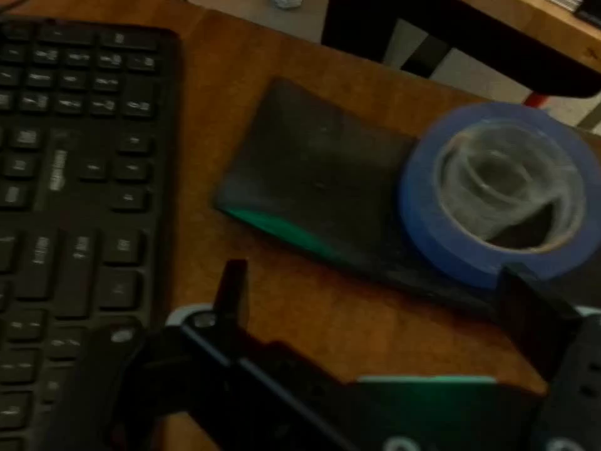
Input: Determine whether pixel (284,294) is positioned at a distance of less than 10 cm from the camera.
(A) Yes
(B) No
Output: B
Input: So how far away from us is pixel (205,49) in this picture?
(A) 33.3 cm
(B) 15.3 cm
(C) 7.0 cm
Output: A
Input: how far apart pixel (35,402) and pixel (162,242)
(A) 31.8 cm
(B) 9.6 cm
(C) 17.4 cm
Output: B
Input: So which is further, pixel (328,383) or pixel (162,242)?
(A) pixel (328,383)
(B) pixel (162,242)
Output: B
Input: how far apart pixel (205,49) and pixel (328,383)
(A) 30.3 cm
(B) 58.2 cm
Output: A
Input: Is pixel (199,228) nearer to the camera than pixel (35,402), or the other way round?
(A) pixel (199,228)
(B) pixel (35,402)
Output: B
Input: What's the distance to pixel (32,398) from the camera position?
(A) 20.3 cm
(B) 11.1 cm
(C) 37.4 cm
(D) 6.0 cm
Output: A
